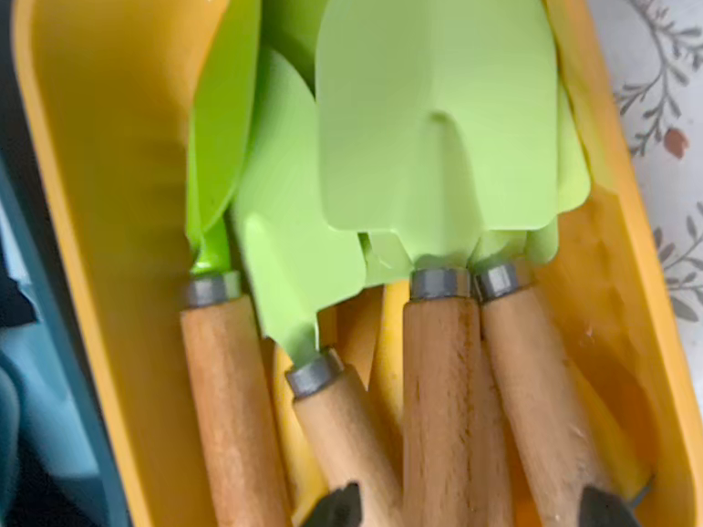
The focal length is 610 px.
> Need depth of the yellow box at (101, 68) from the camera. Give it in centimeters.
approximately 21.1 centimetres
> From where this photo was taken, how far away is pixel (314, 220)? Give it in centimeters.
approximately 19.7 centimetres
> Could you estimate how far pixel (45, 293) is from the camera? Give it in centimeters.
approximately 20.4 centimetres
> Compute the norm of the vector from the yellow box at (101, 68) to pixel (314, 220). Give it in centimeters.
approximately 8.3 centimetres
> For this image, determine the depth of pixel (306, 153). Give it in centimeters.
approximately 19.5 centimetres
> What's the distance from my viewpoint to pixel (294, 203)? Give it in centimeters.
approximately 19.9 centimetres
